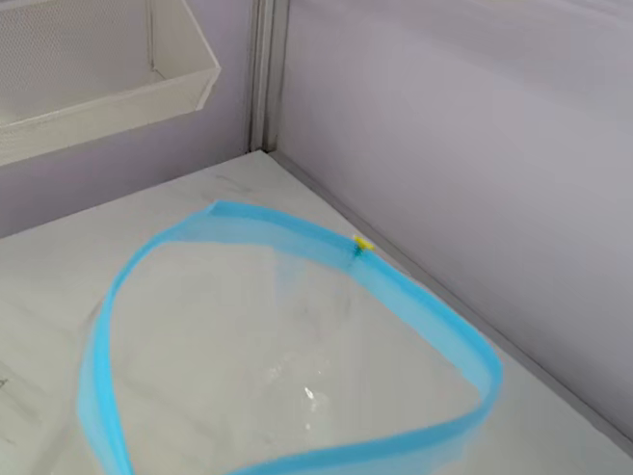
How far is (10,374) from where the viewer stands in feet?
1.693

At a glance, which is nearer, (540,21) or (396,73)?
(540,21)

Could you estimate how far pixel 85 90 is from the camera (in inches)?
24.91

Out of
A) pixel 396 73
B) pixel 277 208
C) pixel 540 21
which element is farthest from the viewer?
pixel 277 208

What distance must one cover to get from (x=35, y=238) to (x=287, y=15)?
0.379 metres

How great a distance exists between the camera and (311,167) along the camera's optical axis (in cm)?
81.9

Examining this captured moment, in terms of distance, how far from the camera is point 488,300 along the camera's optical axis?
2.190 feet

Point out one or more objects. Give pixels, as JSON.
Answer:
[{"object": "light-blue zipper", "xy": [90, 400]}]

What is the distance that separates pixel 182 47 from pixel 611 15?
33.8 cm

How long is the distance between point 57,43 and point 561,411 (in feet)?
1.728

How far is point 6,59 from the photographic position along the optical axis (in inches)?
22.15

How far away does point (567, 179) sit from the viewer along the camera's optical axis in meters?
0.567

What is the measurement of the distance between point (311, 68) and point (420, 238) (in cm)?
21.9

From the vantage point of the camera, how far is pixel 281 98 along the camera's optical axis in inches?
32.56

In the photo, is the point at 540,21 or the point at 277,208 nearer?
the point at 540,21

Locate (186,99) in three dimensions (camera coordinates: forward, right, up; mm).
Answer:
(586, -122, 120)

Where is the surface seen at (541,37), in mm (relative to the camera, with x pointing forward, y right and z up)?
(545, 160, 144)

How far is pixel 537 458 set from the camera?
550mm
